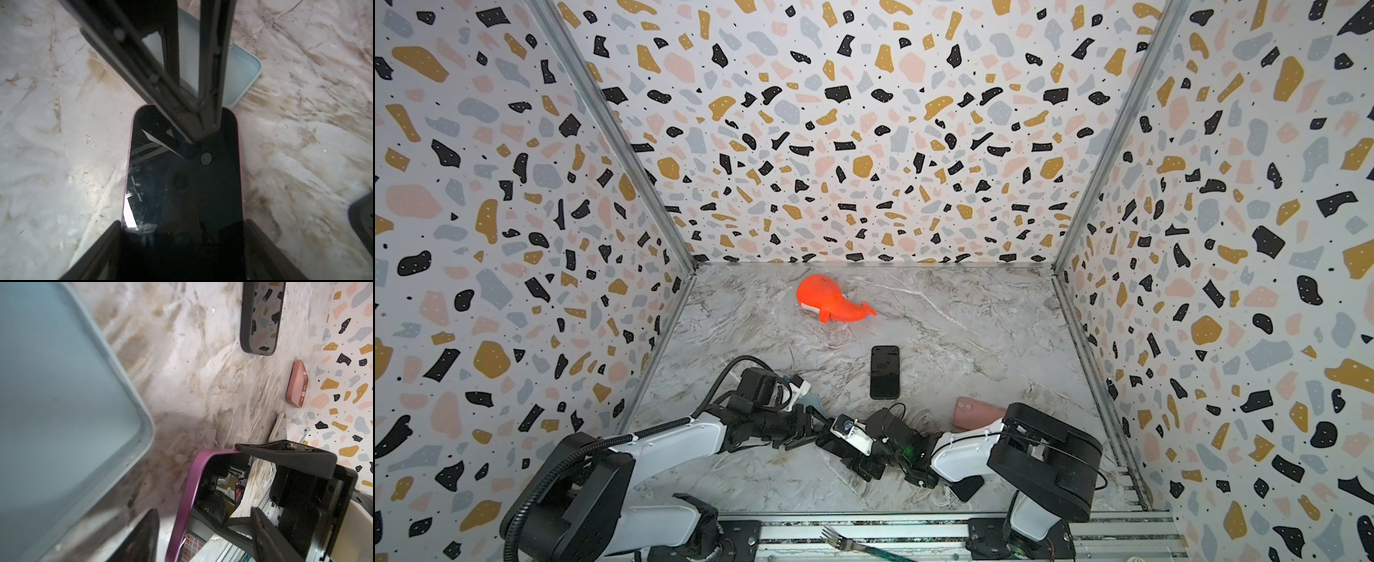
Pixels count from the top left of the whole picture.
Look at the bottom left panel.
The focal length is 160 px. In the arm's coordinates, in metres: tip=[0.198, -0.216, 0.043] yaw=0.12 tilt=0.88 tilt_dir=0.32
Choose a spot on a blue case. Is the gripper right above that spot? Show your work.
Blue case: at (45, 390)
Where the gripper would land: (166, 492)
Error right in the image ≈ -0.048 m
Error up in the image ≈ 0.072 m
Image right, in the arm's axes = (cos(yaw), sin(yaw)) = (cos(0.12), sin(0.12)) = (0.993, 0.120)
Image up, in the arm's axes = (-sin(yaw), cos(yaw)) = (-0.120, 0.993)
Move = error right × image right + error up × image up = -0.048 × (0.993, 0.120) + 0.072 × (-0.120, 0.993) = (-0.056, 0.066) m
Goal = tip + move = (0.198, -0.216) + (-0.056, 0.066) = (0.142, -0.150) m
Distance to move = √((-0.056)² + 0.066²) = 0.087 m
Lined up (within 0.02 m)? 0.087 ≥ 0.02, so no
